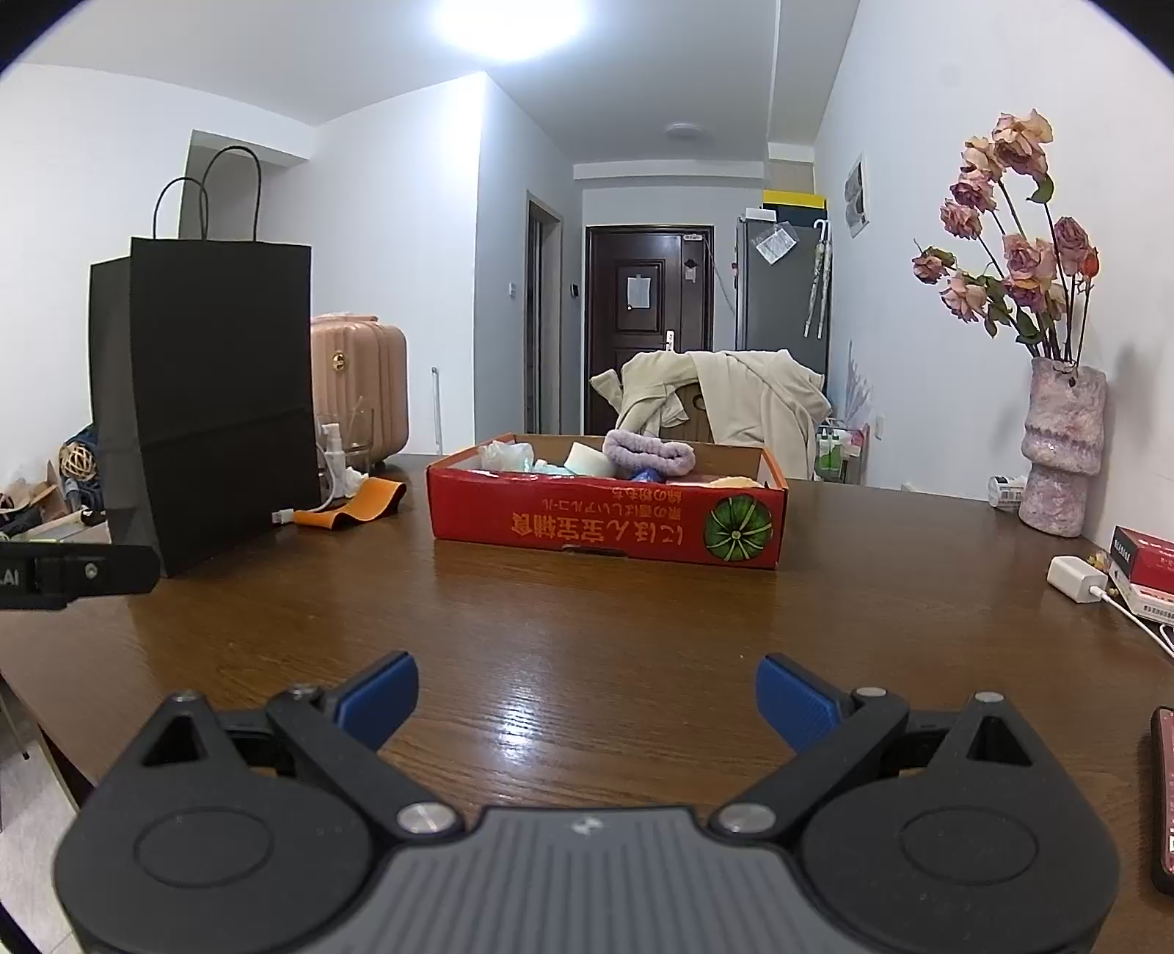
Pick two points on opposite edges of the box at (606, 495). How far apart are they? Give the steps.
Real size ≈ 31.7 cm
Endpoints: (427, 480), (784, 510)
Size in pixels = √((784 - 427)² + (510 - 480)²) = 358 px
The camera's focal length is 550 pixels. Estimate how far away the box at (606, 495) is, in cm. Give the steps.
Distance = focal length · real size / size in pixels = 550 · 31.7 / 358 = 48.7 cm
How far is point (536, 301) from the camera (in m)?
3.836
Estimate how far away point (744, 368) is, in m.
1.247
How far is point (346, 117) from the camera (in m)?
2.561
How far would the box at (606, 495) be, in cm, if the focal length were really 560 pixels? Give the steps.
Distance = focal length · real size / size in pixels = 560 · 31.7 / 358 = 49.6 cm
